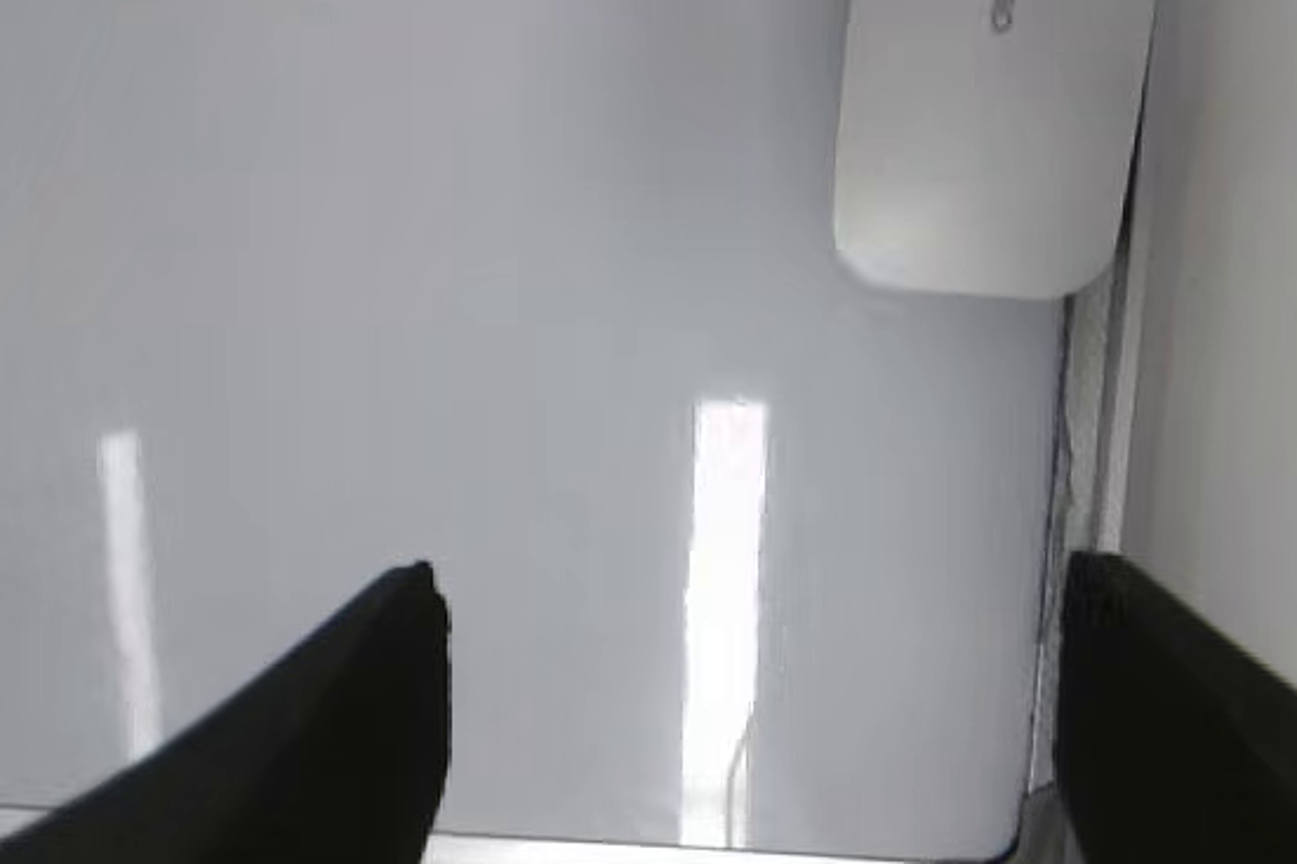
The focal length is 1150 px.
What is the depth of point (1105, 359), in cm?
27.8
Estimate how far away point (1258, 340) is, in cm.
28.4
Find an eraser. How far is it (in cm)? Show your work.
Location: (1001, 76)
Edges: (843, 64), (1140, 91)
Size in the image = sqrt((1140 - 843)^2 + (91 - 64)^2) = 298 px
True size: about 6.1 cm
Distance = focal length * true size / size in the image = 1150 * 6.1 / 298 = 23.5 cm
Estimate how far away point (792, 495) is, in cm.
29.4
